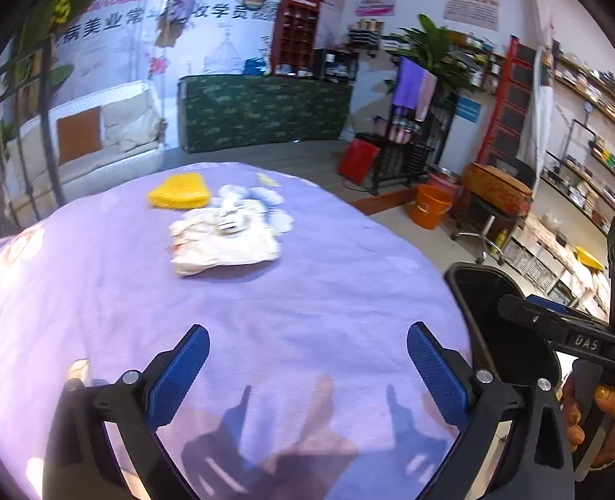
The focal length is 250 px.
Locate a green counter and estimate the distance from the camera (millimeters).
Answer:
(264,111), 2106 millimeters

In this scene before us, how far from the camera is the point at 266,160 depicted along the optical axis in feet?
6.359

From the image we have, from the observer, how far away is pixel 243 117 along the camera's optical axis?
202.6cm

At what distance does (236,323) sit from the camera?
0.694 feet

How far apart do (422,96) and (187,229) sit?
174.1 cm

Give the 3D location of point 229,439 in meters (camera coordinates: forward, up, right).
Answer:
(0.127, -0.130, -0.055)

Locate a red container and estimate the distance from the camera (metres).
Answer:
[358, 161], 1.707 metres

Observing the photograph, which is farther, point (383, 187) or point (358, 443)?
point (383, 187)

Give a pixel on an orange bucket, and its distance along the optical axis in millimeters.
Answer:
[430, 205], 1579 millimeters

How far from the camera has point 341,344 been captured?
205 millimetres

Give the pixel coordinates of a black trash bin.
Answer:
[491,306]

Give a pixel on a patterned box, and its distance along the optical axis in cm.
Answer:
[497, 186], 120.0 cm

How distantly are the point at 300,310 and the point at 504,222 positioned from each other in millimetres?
2039

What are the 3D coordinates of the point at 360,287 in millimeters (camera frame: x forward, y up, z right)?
(265, -41, 58)

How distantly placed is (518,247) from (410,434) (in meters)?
2.023

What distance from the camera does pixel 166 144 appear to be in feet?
6.879

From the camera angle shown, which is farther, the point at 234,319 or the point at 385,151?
the point at 385,151

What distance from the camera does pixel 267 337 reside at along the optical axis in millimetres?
204

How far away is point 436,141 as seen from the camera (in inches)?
78.89

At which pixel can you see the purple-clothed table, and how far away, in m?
[308, 307], 0.238 m

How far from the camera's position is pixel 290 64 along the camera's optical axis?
2206 millimetres

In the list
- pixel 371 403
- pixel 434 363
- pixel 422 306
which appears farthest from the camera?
pixel 422 306

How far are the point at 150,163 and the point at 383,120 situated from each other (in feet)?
4.862
